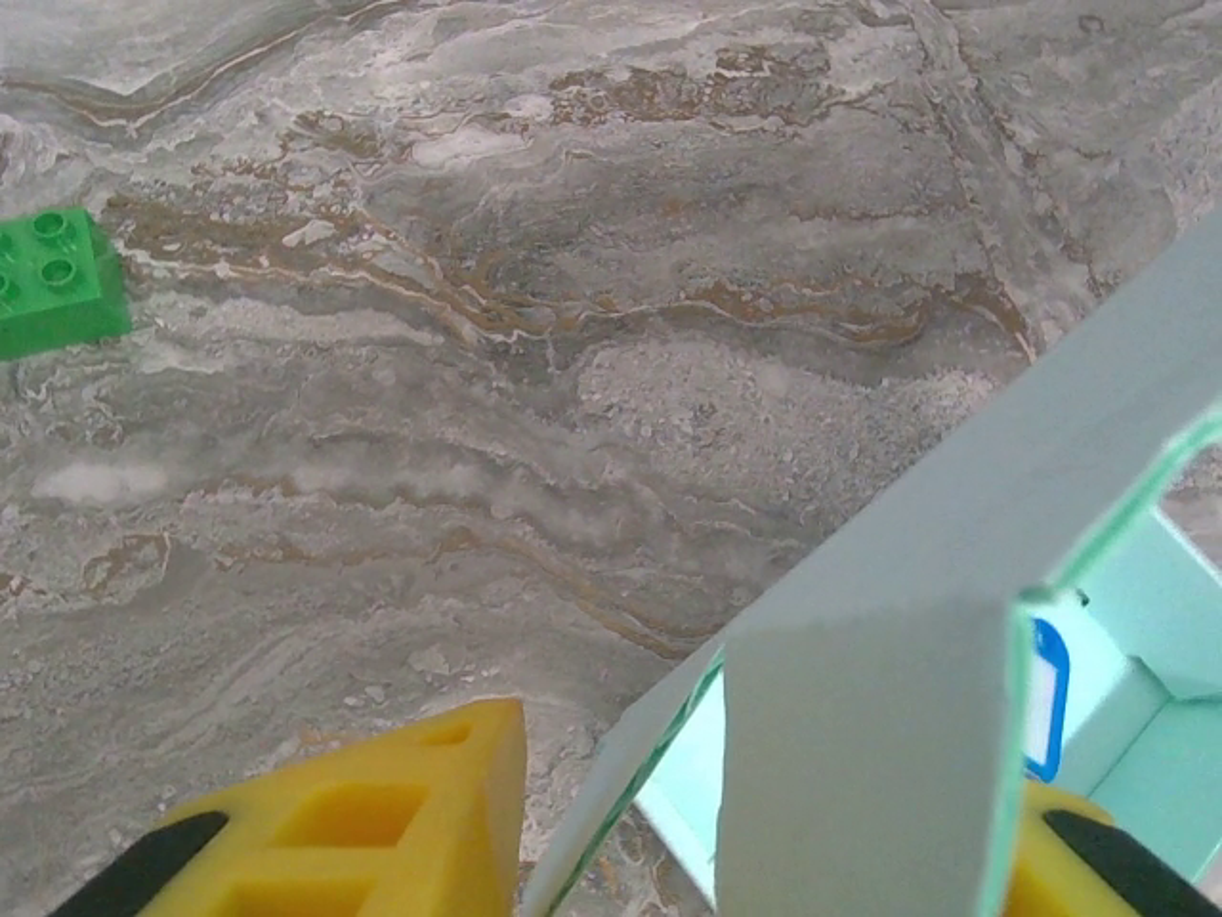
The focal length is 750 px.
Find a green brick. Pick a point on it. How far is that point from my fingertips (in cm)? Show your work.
Where the fingertips would meet: at (630, 741), depth ≈ 9.3 cm
Green brick: at (58, 281), depth ≈ 20.0 cm
Ahead = object depth − fingertip depth = 20.0 − 9.3 = 10.7 cm
Right of the fingertips ≈ -15.3 cm
Down from the fingertips ≈ -8.3 cm
Straight-line distance = √(ahead² + right² + down²) = √(10.7² + (-15.3)² + (-8.3)²) = 20.4 cm
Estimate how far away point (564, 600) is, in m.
0.212
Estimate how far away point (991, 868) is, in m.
0.056
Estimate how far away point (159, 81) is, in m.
0.256
